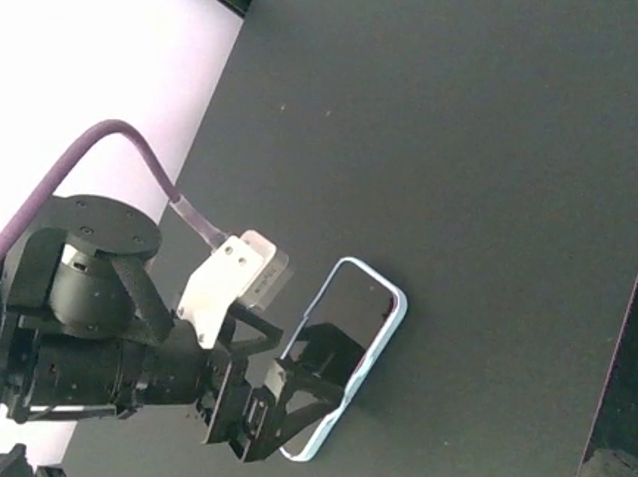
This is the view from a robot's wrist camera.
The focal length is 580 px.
Q: Would you say pixel <489, 471> is behind the cased phone at pixel <345, 346>, depth-wise, from the camera's view?
A: No
Q: Need depth of the mat at pixel <301, 470> from the camera.
A: 42.4 cm
Q: For this image, is pixel <265, 292> less than 79 cm away from the camera?
A: Yes
Q: Estimate how far from the lens pixel <332, 396> is.
A: 38.9 cm
Q: Give me the range from the camera to pixel <90, 361>.
A: 31.5 cm
Q: Who is nearer to the camera, pixel <610, 74> or pixel <460, 128>?
A: Pixel <610, 74>
Q: How far does the mat at pixel <301, 470> sit from the cased phone at pixel <345, 346>?
A: 10.0 cm
Q: Determine whether pixel <348, 461> is positioned at a distance of less than 20 cm from the camera.
A: No
